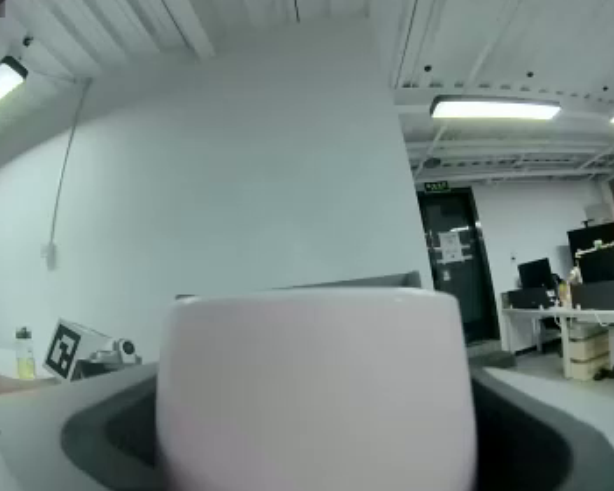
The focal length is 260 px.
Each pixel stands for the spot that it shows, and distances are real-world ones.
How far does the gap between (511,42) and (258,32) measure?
190.1 centimetres

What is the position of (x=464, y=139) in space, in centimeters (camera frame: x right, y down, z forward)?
(179.1, -122.3, 261.8)

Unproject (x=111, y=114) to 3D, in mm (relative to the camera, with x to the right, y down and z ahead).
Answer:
(-1259, -822, 1389)

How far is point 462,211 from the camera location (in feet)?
12.601

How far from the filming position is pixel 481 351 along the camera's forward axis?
3.335 metres

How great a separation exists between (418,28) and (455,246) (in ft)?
10.476

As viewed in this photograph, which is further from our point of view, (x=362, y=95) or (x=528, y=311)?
(x=528, y=311)

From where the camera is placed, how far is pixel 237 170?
1.186m

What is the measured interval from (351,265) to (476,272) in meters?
3.580

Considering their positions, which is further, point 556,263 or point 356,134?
point 556,263

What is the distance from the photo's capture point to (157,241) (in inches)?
46.20

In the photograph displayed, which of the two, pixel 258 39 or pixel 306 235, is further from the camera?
pixel 258 39

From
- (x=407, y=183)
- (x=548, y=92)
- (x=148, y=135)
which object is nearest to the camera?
(x=407, y=183)

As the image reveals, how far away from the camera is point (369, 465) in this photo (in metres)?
0.050

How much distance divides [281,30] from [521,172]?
4.015 metres

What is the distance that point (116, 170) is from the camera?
129.1 centimetres

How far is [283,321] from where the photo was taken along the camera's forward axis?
5.4 cm

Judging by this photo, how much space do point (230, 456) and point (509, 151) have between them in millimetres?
3964

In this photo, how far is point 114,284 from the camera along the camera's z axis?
1161 millimetres

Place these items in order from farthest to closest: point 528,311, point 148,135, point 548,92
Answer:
1. point 528,311
2. point 548,92
3. point 148,135

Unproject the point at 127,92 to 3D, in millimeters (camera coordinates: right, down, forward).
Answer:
(-1185, -988, 1413)

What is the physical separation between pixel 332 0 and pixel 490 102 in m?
1.307

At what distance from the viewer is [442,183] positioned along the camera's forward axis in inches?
122.77
